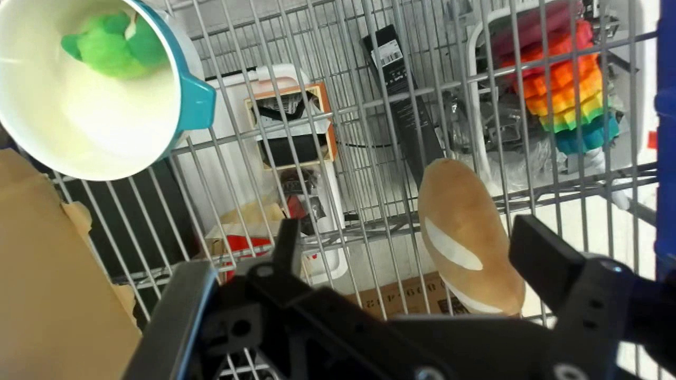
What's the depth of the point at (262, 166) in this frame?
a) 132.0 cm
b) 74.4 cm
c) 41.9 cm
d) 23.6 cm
b
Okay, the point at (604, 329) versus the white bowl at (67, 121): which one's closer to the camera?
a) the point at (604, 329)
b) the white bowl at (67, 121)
a
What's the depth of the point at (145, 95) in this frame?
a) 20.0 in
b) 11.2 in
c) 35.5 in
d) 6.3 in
b
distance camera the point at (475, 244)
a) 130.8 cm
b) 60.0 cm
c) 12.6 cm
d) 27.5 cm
d
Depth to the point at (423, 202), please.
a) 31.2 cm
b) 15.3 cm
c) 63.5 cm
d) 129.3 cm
a
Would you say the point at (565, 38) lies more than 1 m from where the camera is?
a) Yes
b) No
b
